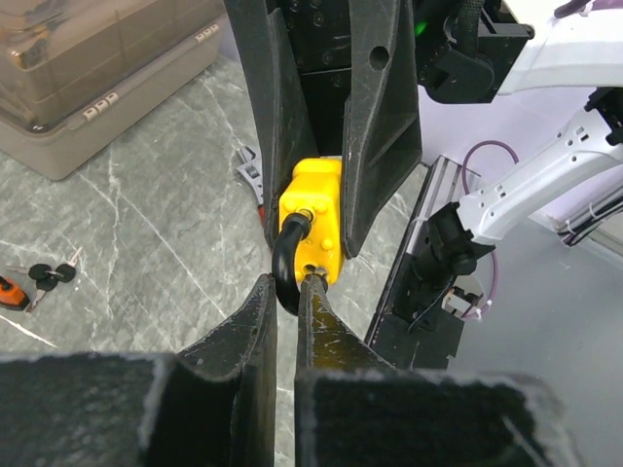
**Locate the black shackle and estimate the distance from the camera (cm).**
(283, 262), 14 cm

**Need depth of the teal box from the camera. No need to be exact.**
teal box not found

